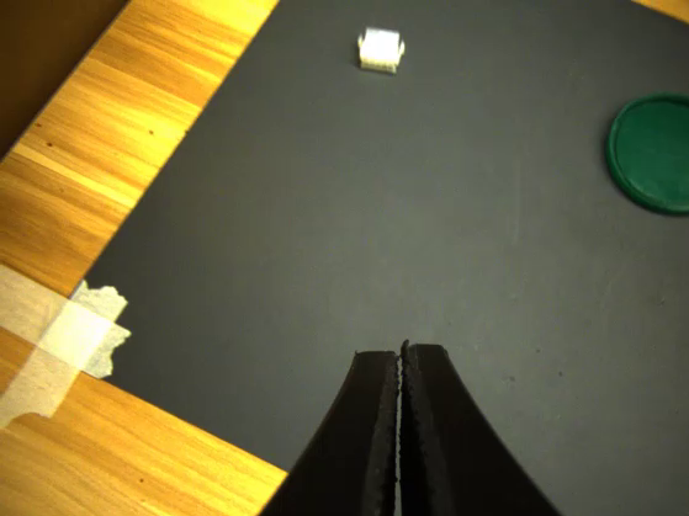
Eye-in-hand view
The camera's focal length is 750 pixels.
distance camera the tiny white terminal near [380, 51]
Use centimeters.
That's 40.5 centimeters.
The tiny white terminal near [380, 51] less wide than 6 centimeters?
yes
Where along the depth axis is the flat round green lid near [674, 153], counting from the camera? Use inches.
Estimated at 15.6 inches.
